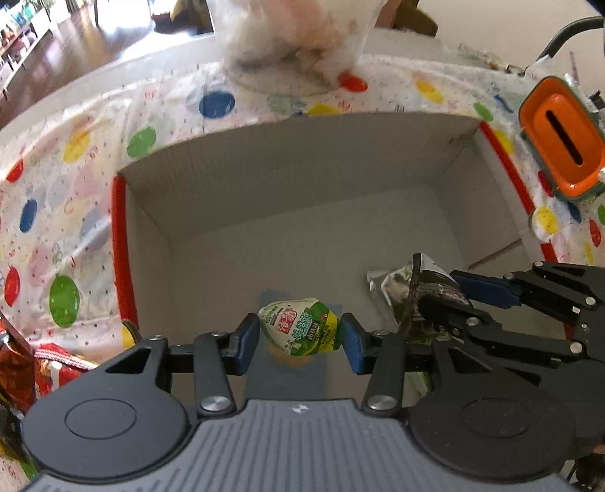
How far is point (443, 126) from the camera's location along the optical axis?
188 mm

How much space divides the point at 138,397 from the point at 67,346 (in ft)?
0.752

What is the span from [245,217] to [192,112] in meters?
0.163

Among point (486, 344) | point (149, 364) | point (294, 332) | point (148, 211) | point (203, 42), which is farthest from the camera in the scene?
point (203, 42)

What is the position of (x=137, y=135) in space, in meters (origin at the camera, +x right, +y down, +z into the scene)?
(-0.189, -0.136, 0.269)

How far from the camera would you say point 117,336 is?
0.201 meters

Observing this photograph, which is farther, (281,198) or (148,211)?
(281,198)

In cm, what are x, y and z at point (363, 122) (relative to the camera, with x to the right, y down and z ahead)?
(4.2, -8.6, 17.1)

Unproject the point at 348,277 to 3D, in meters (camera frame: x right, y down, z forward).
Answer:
(0.041, 0.021, 0.237)

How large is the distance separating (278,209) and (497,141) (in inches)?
7.77

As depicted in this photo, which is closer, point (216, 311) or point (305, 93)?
point (216, 311)

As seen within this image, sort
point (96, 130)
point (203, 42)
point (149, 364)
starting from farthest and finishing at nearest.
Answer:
point (203, 42)
point (96, 130)
point (149, 364)

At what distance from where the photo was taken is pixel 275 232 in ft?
0.795

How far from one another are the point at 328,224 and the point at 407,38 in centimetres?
46.3

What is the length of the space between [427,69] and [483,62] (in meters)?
0.229

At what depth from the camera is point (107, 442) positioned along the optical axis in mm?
38

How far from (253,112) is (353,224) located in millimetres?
172

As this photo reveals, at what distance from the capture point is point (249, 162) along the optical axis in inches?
6.91

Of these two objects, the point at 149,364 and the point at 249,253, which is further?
the point at 249,253

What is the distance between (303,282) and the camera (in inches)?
9.12

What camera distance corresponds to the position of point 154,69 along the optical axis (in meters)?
0.313

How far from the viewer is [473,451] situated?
38 mm

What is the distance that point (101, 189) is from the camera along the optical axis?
244mm
